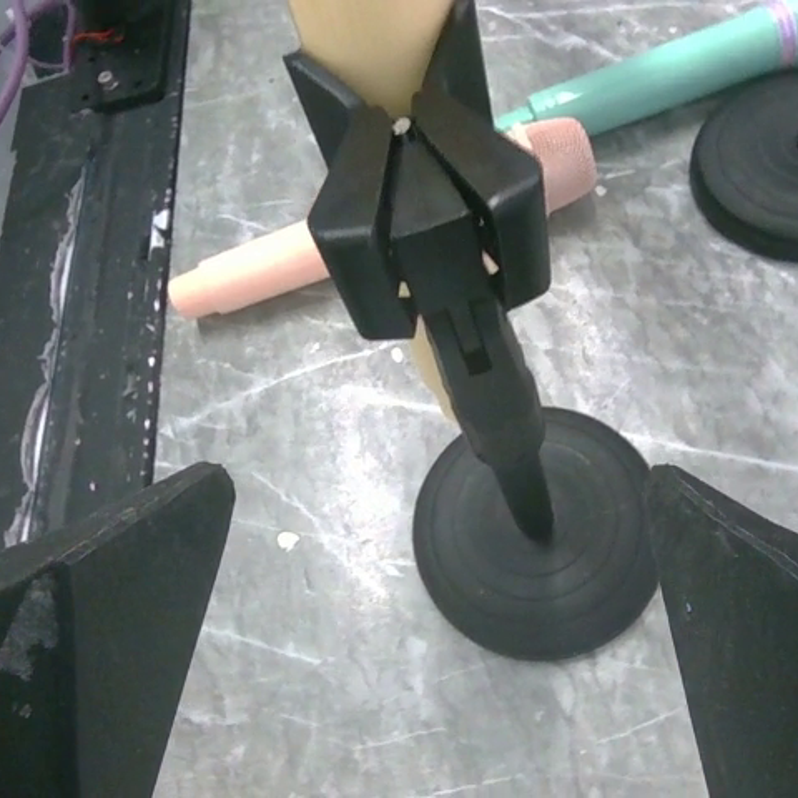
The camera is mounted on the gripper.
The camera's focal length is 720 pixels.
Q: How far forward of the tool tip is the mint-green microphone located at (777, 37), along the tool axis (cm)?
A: 30
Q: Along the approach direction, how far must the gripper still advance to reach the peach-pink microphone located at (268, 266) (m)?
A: 0.21
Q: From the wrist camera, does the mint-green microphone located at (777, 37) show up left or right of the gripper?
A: right
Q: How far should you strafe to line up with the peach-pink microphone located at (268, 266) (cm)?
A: 10 left
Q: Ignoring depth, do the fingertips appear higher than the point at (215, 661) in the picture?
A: yes
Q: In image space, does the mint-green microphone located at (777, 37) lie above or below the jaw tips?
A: above
